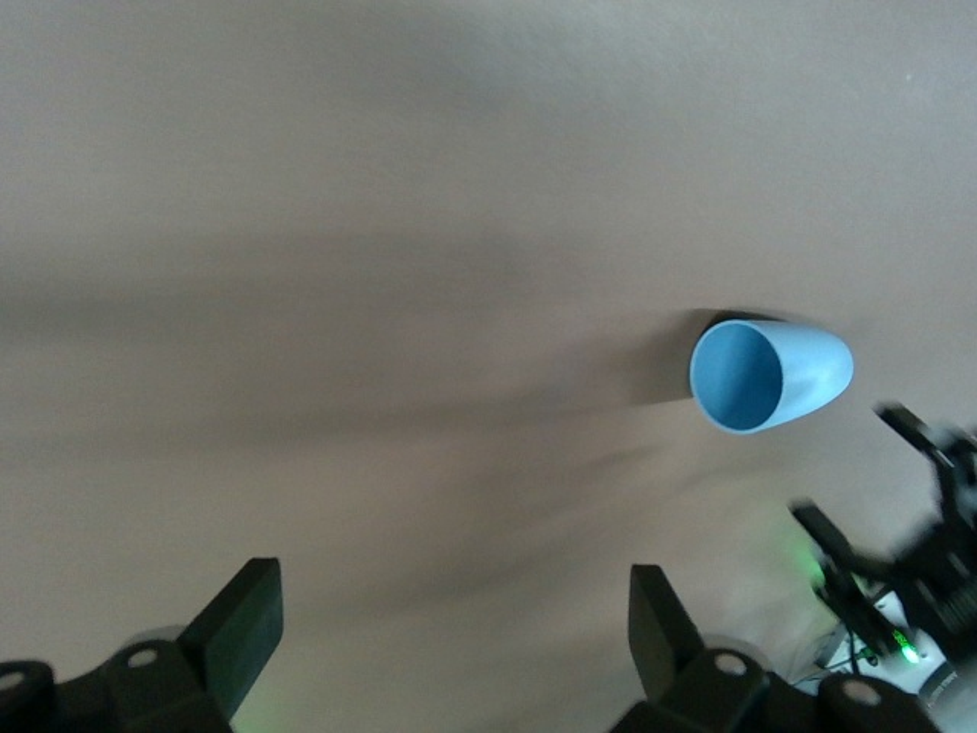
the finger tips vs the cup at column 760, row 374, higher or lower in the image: Lower.
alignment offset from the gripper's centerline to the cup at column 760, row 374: Right by 8.5 in and up by 1.4 in.
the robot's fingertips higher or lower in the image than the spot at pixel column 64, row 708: Higher.
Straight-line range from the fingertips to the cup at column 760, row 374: 14.5 in.
